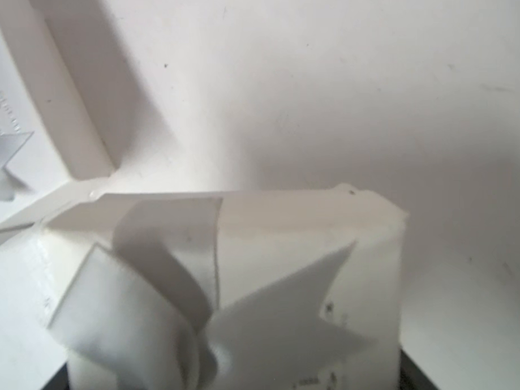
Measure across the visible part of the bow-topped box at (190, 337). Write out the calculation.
True size ≈ 6.8 cm
Edge pixels: (56, 337), (398, 337)
Apparent size = 398 − 56 = 342 px
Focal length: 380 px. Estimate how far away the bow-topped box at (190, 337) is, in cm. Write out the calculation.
Distance = focal length × true size ÷ apparent size = 380 × 6.8 ÷ 342 = 7.6 cm
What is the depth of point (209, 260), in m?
0.073
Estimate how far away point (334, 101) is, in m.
0.145
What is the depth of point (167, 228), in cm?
7.5
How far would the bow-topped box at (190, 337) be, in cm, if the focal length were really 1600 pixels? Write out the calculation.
Distance = focal length × true size ÷ apparent size = 1600 × 6.8 ÷ 342 = 31.8 cm
